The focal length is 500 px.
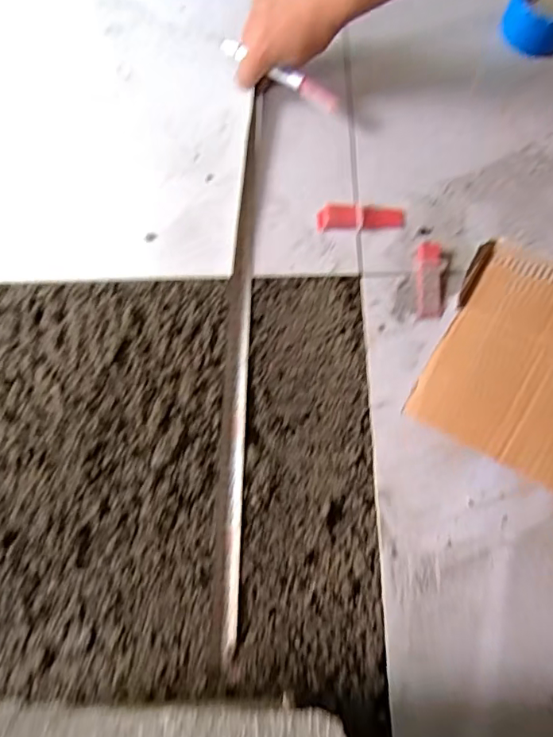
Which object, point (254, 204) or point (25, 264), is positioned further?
point (25, 264)

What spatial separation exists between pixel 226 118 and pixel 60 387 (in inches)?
13.48

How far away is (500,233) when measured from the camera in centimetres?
52.5

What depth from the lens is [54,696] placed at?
0.418 meters

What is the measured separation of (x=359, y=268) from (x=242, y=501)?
259 millimetres

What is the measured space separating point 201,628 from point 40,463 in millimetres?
208

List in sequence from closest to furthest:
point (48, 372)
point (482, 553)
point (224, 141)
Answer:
point (482, 553) < point (48, 372) < point (224, 141)

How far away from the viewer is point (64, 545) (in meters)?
0.449

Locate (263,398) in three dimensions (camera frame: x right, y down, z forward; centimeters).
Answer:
(-1.3, 2.9, 48.5)

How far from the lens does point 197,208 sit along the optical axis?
0.527 metres

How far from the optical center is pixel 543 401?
1.458 ft

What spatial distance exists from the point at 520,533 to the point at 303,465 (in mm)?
202

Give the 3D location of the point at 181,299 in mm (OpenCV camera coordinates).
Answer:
(-96, -71, 512)

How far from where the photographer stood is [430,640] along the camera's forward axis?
42.6 centimetres

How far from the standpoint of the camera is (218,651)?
429 mm

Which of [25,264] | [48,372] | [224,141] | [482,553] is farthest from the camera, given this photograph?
[25,264]

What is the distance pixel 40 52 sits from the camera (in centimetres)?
66.7

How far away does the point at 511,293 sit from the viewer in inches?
19.39

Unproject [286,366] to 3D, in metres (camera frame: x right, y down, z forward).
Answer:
(0.010, -0.002, 0.495)

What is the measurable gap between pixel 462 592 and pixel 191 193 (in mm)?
465

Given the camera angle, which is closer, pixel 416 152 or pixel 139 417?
pixel 139 417

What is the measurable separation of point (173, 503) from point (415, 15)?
0.562m

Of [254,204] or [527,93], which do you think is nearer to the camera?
[254,204]
